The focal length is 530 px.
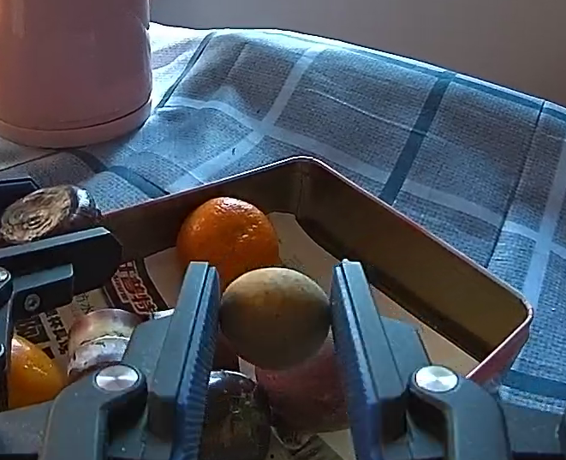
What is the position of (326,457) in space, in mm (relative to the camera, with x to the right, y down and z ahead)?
(17, 87, 186)

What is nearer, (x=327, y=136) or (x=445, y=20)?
(x=327, y=136)

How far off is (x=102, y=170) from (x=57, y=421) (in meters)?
0.279

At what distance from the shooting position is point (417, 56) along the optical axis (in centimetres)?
145.0

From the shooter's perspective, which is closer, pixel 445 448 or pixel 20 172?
pixel 445 448

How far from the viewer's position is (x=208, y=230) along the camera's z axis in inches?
9.05

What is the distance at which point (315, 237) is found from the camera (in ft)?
0.959

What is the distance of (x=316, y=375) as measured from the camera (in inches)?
6.76

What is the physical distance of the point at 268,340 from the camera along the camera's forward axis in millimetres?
119

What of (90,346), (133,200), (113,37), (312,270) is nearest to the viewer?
(90,346)

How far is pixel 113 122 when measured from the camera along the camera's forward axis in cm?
36.2

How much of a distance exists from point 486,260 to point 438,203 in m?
0.051

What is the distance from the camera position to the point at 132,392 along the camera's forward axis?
80 millimetres

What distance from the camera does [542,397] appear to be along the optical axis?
212mm

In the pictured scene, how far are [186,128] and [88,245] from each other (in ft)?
0.815

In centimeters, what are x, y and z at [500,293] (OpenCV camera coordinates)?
(9.1, 2.9, 20.8)

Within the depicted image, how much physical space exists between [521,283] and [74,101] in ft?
1.017
